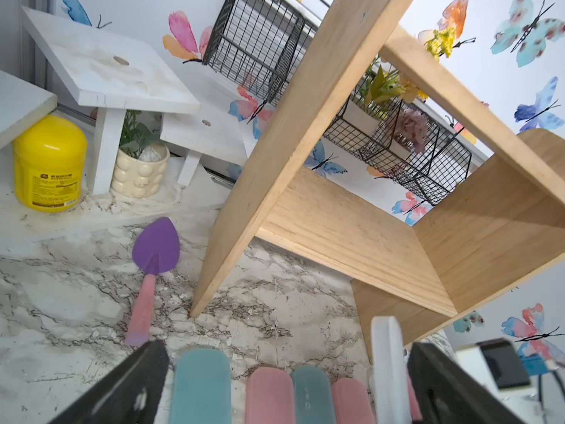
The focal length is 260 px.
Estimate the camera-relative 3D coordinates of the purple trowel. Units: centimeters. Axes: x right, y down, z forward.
(-22.2, 6.8, 44.0)
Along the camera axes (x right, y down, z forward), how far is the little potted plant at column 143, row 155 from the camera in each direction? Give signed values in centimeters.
(-25.8, -8.7, 46.6)
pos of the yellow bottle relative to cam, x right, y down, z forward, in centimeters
(-29.2, -7.0, 32.0)
